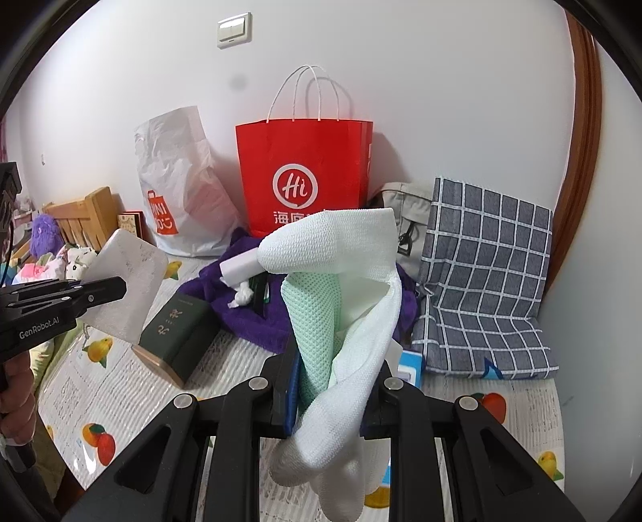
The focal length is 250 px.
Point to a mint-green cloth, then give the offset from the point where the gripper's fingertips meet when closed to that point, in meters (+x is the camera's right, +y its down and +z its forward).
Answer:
[315,317], offset (-0.005, -0.020, -0.036)

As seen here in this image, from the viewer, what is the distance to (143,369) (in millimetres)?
285

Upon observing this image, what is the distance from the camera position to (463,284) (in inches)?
14.16

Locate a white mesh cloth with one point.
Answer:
[333,245]

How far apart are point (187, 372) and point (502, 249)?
517 millimetres

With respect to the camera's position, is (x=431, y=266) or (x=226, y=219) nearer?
(x=431, y=266)

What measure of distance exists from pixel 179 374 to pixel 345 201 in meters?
0.371

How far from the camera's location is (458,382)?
11.29 inches

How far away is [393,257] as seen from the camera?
0.335 feet

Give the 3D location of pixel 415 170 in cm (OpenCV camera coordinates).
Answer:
(18.4, -21.4, 45.7)

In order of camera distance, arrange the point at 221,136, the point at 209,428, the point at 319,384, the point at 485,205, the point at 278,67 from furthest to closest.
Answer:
the point at 221,136 → the point at 278,67 → the point at 485,205 → the point at 319,384 → the point at 209,428

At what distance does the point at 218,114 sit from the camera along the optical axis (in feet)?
1.512

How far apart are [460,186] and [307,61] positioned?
1.264 ft

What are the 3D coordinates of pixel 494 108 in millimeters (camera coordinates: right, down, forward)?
(337, -331, 325)

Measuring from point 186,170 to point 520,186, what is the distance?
68.6cm

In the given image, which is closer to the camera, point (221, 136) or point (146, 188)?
point (146, 188)

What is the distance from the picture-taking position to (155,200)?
0.393m

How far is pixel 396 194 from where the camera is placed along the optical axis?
396 mm

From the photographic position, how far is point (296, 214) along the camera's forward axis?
44.7cm
